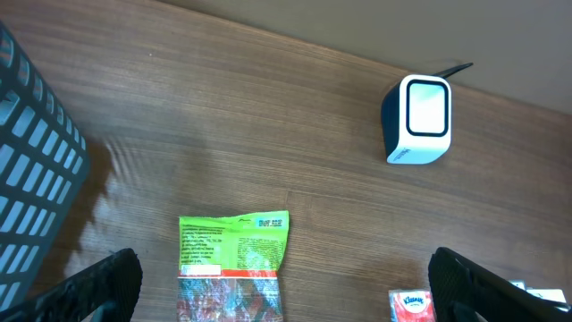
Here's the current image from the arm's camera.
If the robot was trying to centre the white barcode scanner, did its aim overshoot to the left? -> yes
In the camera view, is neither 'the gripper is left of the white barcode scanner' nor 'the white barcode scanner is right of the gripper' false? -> yes
